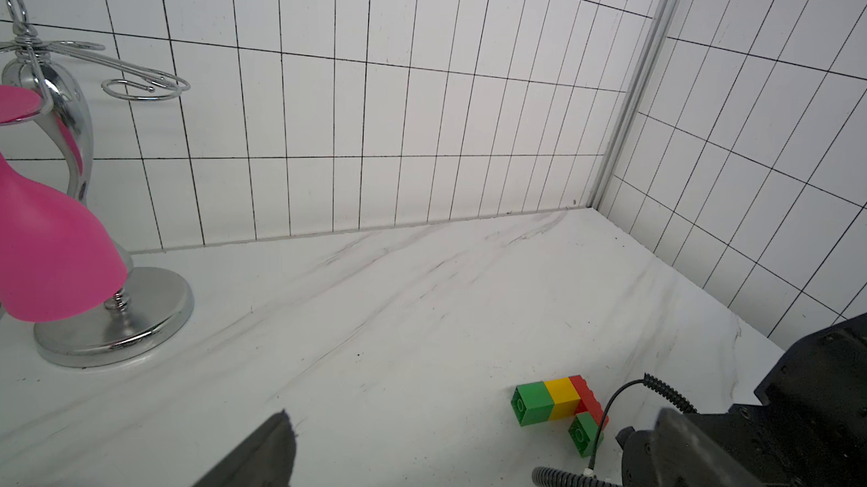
Right now, the small green brick at pixel column 533, row 400 is 38.6 centimeters from the gripper tips.
For the fingertips to be even with the green cube at pixel column 584, row 430, the arm must advance 21.2 centimeters.
In the plane perpendicular to the gripper's axis, the tool must move to align with the green cube at pixel column 584, row 430 by 14.4 centimeters right and 30.7 centimeters down.
